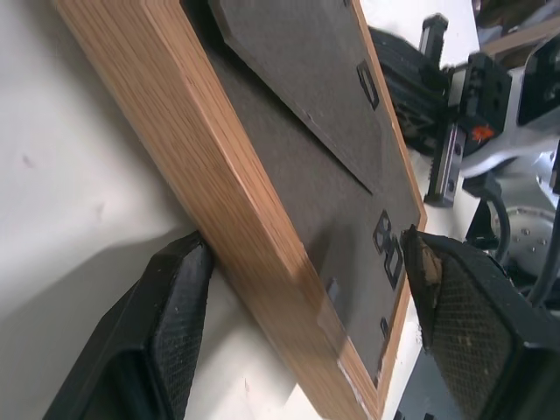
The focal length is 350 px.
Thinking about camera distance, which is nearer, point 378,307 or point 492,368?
point 492,368

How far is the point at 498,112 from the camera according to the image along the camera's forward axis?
198 mm

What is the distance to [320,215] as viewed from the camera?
105mm

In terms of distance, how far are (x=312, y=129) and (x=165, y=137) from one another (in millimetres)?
48

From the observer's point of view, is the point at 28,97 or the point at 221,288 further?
the point at 221,288

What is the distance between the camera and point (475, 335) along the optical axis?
0.066 metres

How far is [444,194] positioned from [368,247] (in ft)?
0.291

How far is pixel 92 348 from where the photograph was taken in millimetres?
60

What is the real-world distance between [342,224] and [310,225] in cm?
2.1

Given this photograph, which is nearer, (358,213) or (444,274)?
(444,274)

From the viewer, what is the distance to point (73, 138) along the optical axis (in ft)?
0.266

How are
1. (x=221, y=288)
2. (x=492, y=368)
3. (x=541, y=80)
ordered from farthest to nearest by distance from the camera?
(x=541, y=80) → (x=221, y=288) → (x=492, y=368)

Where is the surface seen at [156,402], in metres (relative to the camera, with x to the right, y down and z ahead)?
(-0.023, 0.035, 0.063)

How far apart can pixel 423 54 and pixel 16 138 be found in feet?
0.687

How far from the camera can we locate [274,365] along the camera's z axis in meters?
0.121

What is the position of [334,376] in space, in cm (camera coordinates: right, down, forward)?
(1.5, 4.6, 9.6)

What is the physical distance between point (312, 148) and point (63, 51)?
0.070 metres

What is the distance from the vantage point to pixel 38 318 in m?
0.073

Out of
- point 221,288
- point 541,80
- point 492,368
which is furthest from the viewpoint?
point 541,80

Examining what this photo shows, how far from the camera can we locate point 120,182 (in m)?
0.088

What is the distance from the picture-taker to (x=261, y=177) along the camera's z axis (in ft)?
0.274

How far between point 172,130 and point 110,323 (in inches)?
1.61

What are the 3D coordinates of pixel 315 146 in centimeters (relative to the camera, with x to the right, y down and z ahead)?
(1.1, -2.1, 11.1)
